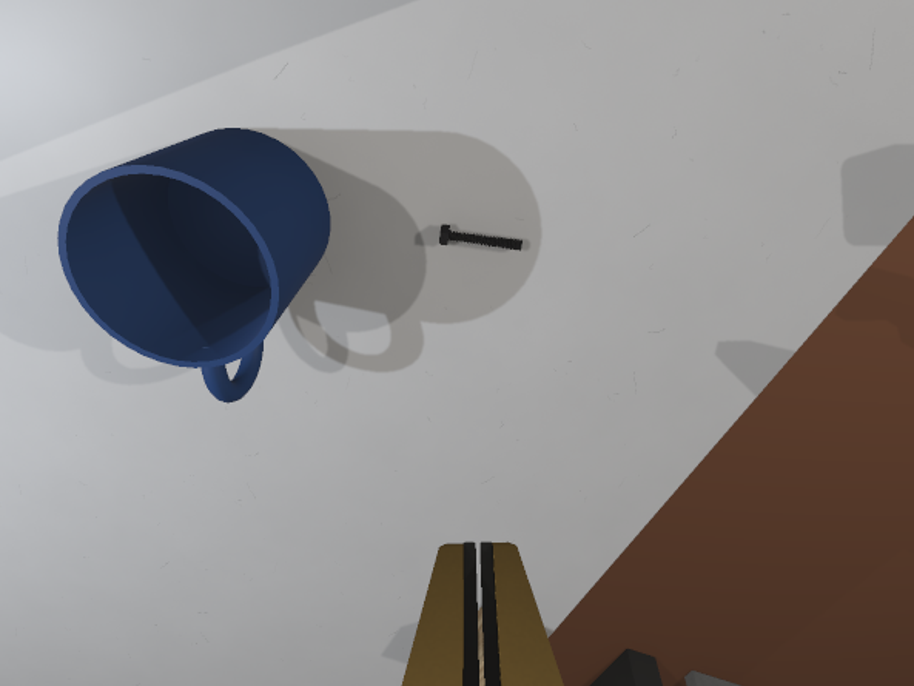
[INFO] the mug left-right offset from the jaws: 140 mm to the left
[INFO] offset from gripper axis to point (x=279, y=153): 85 mm to the left / 31 mm up
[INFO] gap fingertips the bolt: 181 mm
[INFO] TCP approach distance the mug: 190 mm
